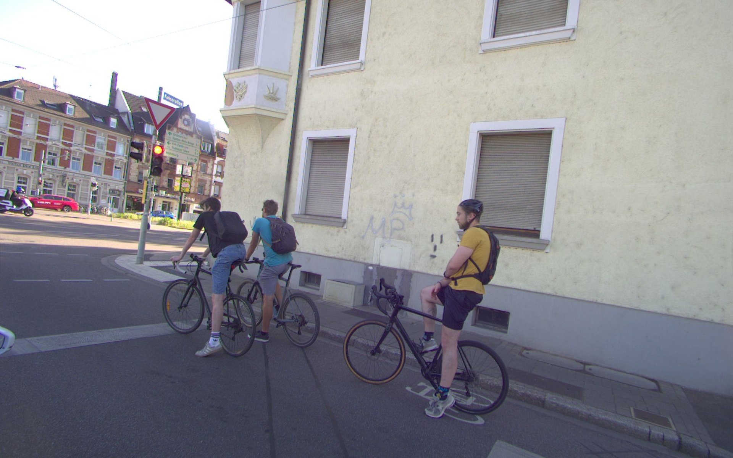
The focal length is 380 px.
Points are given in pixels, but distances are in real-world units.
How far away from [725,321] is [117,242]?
1799 centimetres

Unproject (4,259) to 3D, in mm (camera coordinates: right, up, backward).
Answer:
(-8078, -434, -8353)

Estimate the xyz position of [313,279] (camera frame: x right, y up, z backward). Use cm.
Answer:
(-127, -90, -875)

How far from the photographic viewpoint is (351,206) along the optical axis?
8095 millimetres

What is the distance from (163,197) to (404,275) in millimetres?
59825

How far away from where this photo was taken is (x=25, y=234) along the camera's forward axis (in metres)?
13.3

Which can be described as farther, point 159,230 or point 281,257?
point 159,230

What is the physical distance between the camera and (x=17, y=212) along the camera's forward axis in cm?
2139

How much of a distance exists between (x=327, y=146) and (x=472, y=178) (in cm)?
358

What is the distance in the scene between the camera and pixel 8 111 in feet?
142

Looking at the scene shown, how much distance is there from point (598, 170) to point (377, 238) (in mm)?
3997

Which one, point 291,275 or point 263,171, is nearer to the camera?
point 291,275

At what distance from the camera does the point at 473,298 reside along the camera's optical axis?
11.4 feet

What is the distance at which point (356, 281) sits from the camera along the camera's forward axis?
7.85m

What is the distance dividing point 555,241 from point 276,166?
6.45 metres

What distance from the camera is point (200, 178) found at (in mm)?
64436

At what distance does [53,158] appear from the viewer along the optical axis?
1866 inches

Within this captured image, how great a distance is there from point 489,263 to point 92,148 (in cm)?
6174

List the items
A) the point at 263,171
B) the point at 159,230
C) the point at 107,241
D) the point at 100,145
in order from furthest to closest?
the point at 100,145, the point at 159,230, the point at 107,241, the point at 263,171

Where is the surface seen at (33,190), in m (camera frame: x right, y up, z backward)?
(-40.71, 5.72, -45.79)

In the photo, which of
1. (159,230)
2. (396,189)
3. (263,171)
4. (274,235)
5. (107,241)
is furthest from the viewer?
(159,230)

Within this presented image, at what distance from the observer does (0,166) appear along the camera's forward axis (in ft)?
141

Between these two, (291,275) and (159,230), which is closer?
(291,275)
